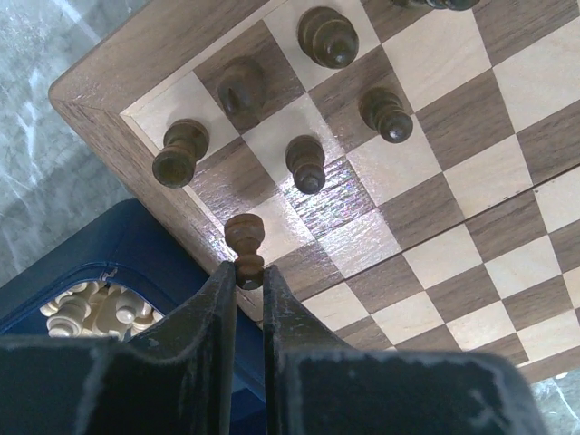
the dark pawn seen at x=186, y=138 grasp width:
1.2 centimetres.
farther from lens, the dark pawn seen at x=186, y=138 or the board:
The board.
